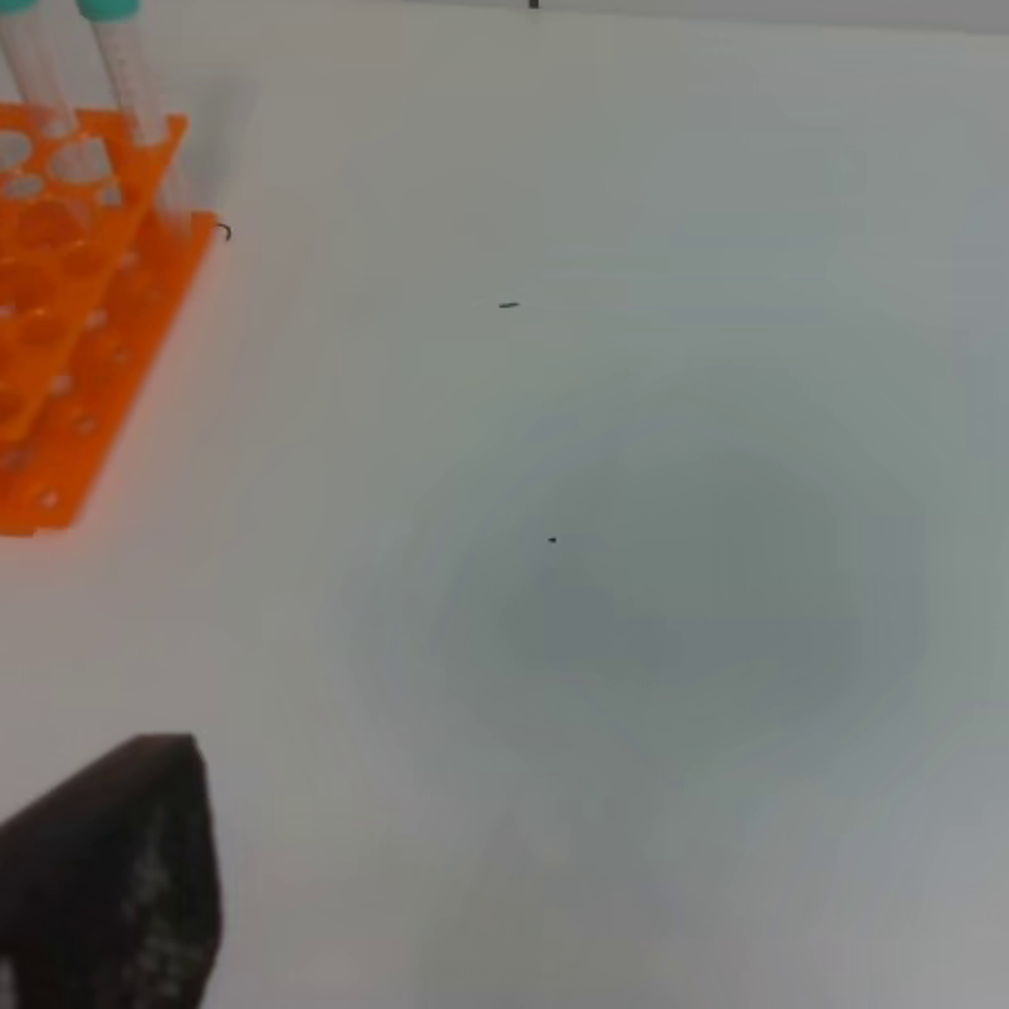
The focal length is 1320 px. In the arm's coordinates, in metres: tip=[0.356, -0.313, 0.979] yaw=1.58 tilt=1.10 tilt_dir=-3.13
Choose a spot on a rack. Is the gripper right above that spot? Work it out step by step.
Rack: at (47, 328)
Spot straight below the gripper: below the image
Offset right in the image: about -0.221 m
Offset up in the image: about 0.289 m
Image right, in the arm's axes = (cos(yaw), sin(yaw)) = (cos(1.58), sin(1.58)) = (-0.009, 1.000)
Image up, in the arm's axes = (-sin(yaw), cos(yaw)) = (-1.000, -0.009)
Move = offset right * image right + offset up * image up = -0.221 * (-0.009, 1.000) + 0.289 * (-1.000, -0.009) = (-0.287, -0.224) m
Target = tip + move = (0.356, -0.313) + (-0.287, -0.224) = (0.069, -0.537) m
Length of the move = sqrt((-0.287)^2 + (-0.224)^2) = 0.364 m
Lined up (within 0.02 m)? 0.364 >= 0.02, so no
